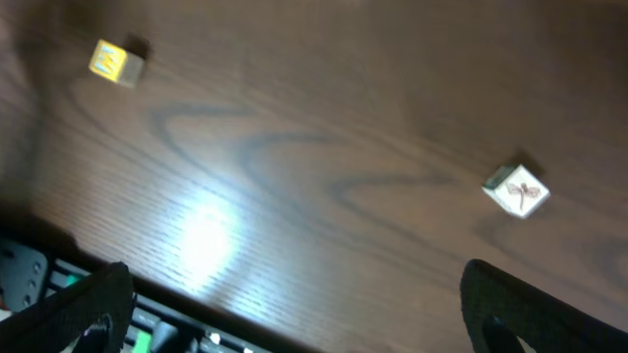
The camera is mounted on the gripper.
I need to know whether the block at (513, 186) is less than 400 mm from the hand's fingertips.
yes
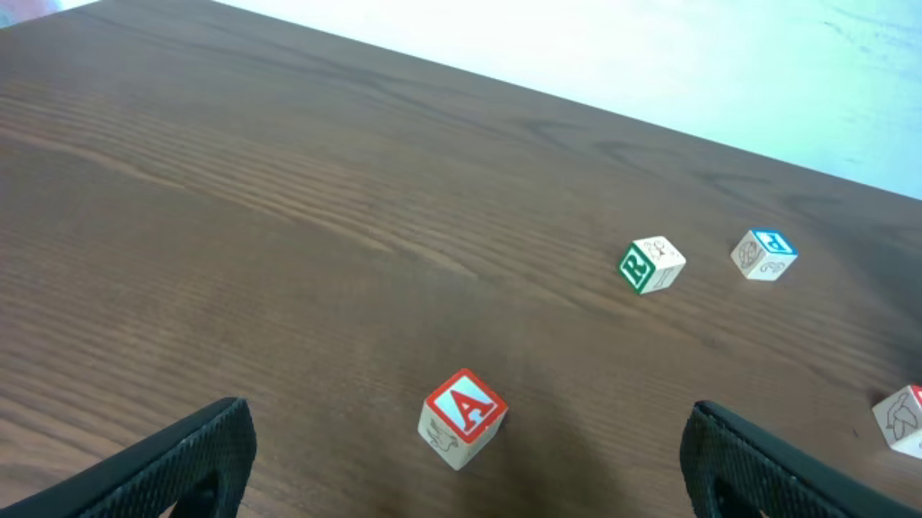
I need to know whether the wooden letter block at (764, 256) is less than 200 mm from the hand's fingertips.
no
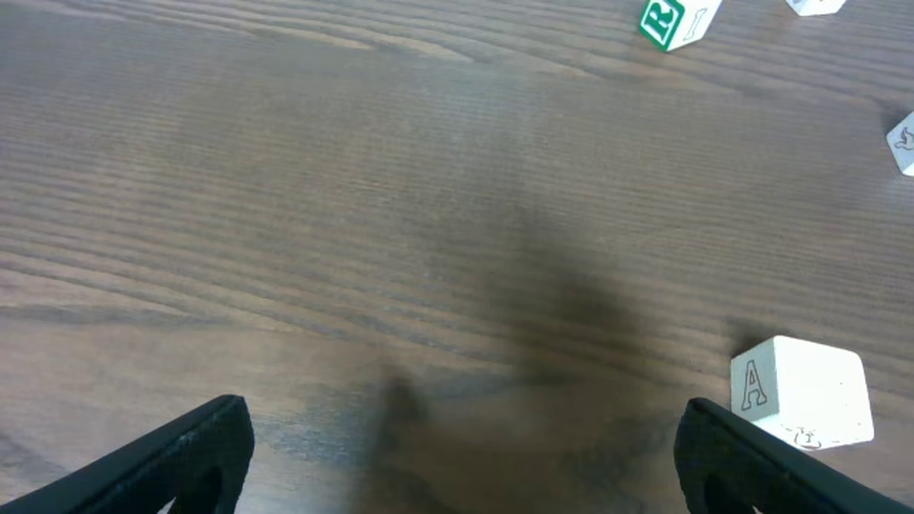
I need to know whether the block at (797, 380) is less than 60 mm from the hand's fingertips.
no
